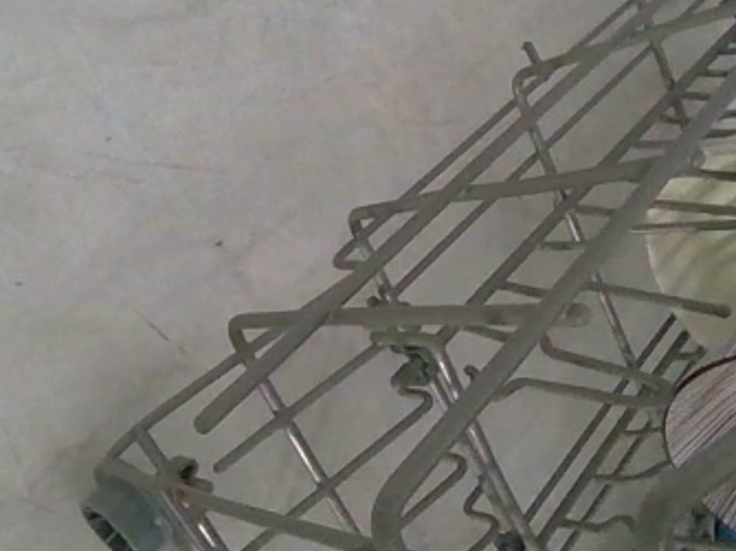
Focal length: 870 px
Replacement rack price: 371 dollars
What's the distance from my viewpoint to the spot at pixel column 671, row 25?
18.7 inches

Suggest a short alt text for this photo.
Close-up of a worn wire rack

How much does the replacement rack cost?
The replacement rack costs 371 dollars.

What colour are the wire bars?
Grey

Find the distance between the spot at pixel column 631, row 492 and the camera.
17.8 inches

How far is the spot at pixel column 137, row 137 from me, looking through this camera?
11.4 inches

I want the one farther from the camera, the spot at pixel column 124, row 150 or the wheel seen at column 130, row 525.
the spot at pixel column 124, row 150

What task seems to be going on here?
Loading or unloading a dish rack

